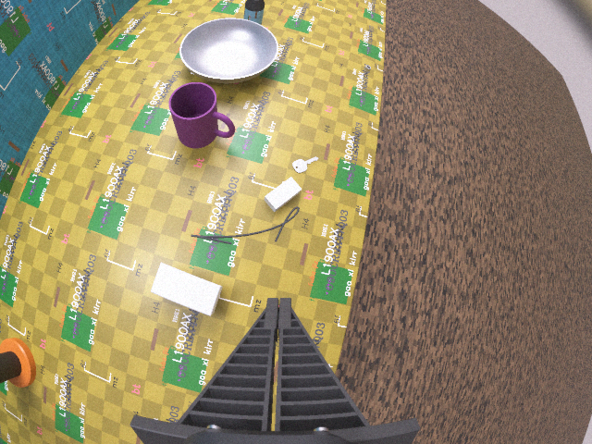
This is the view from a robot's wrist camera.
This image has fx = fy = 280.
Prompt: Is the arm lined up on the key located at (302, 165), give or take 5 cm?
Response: No.

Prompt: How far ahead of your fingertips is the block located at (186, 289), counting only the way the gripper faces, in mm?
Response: 139 mm.

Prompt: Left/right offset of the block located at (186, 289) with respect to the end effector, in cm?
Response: 12.7 cm to the left.

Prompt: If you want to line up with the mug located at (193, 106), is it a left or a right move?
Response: Left.

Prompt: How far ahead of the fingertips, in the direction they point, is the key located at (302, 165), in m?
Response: 0.317 m.

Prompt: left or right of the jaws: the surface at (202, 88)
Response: Left.

